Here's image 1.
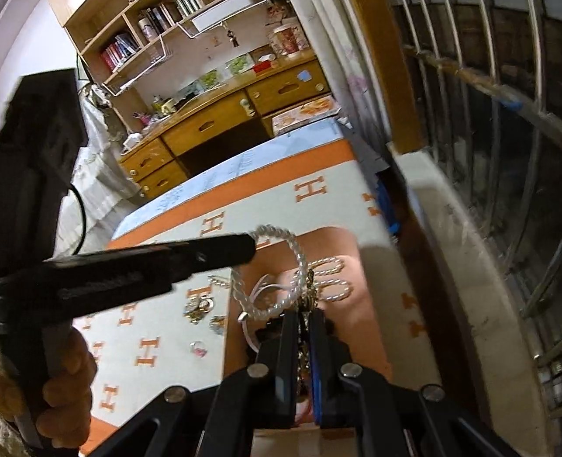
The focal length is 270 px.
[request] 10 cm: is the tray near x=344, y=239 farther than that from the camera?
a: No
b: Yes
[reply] b
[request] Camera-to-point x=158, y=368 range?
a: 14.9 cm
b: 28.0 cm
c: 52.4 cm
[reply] b
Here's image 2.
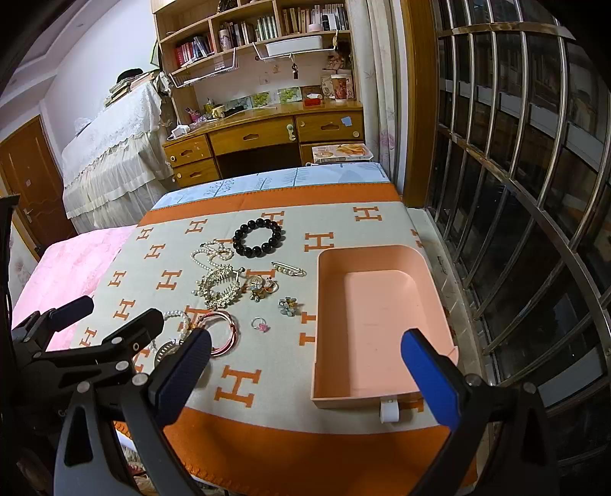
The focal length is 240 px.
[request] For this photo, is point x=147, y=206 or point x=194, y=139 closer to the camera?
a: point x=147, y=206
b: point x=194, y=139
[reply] b
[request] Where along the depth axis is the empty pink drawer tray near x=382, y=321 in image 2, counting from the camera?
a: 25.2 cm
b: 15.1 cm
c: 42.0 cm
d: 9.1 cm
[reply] a
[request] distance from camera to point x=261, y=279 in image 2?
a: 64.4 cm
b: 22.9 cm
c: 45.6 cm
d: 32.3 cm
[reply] d
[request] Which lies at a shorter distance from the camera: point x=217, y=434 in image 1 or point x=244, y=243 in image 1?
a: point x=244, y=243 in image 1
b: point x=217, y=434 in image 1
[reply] b
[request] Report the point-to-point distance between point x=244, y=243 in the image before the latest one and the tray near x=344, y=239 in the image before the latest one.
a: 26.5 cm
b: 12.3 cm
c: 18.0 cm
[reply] b
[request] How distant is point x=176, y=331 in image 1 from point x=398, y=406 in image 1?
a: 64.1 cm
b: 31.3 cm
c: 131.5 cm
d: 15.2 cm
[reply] b
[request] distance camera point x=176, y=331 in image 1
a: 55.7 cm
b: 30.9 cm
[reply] b
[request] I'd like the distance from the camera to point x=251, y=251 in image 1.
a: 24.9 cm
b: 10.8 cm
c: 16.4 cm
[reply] c
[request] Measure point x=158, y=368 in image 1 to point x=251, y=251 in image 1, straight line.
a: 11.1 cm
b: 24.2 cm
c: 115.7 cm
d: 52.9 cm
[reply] b
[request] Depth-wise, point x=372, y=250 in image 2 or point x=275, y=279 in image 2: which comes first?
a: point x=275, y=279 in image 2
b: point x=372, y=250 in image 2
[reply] b
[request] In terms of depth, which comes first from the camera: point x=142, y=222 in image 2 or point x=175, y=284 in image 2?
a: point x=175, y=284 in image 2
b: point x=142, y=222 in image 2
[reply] a
